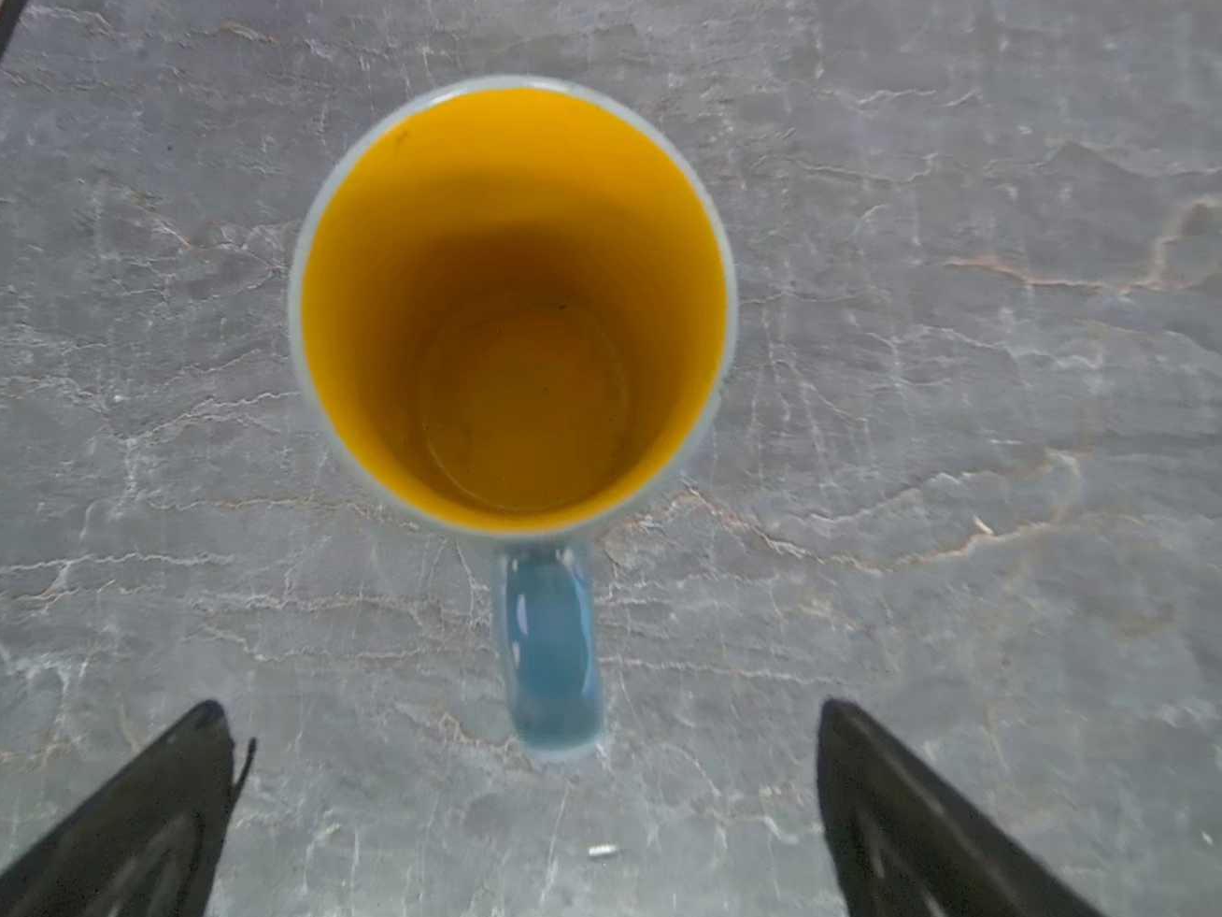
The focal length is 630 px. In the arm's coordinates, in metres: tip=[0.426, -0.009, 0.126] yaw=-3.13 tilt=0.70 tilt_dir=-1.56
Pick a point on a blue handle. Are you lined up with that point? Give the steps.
Blue handle: at (549, 654)
Where the gripper would land if lowered vertically: (529, 687)
Error right in the image ≈ 0.004 m
Error up in the image ≈ 0.005 m
Image right, in the arm's axes = (cos(yaw), sin(yaw)) = (cos(-3.13), sin(-3.13)) = (-1.000, -0.012)
Image up, in the arm's axes = (-sin(yaw), cos(yaw)) = (0.012, -1.000)
Move = error right * image right + error up * image up = 0.004 * (-1.000, -0.012) + 0.005 * (0.012, -1.000) = (-0.004, -0.005) m
New position = tip + move = (0.426, -0.009) + (-0.004, -0.005) = (0.422, -0.014) m
Distance to move = sqrt((-0.004)^2 + (-0.005)^2) = 0.006 m
Lined up (within 0.02 m)? 0.006 < 0.02, so yes
